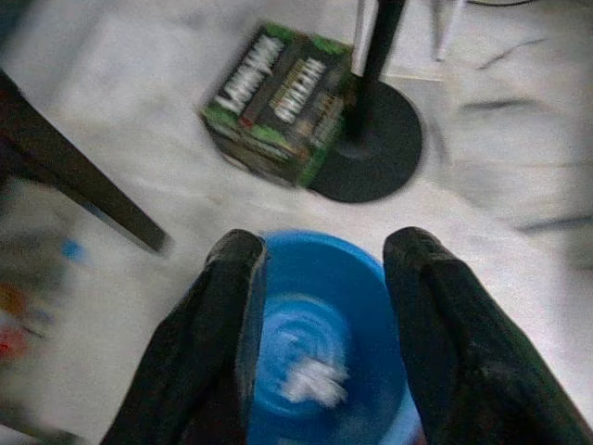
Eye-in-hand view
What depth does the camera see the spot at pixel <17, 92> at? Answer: Looks like 30.1 centimetres.
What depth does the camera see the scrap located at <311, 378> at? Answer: Looks like 58.9 centimetres.
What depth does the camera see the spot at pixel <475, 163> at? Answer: Looks like 76.1 centimetres.
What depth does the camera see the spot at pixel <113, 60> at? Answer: Looks like 81.3 centimetres.
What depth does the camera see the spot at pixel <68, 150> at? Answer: Looks like 37.8 centimetres.
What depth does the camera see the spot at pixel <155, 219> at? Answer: Looks like 70.1 centimetres.
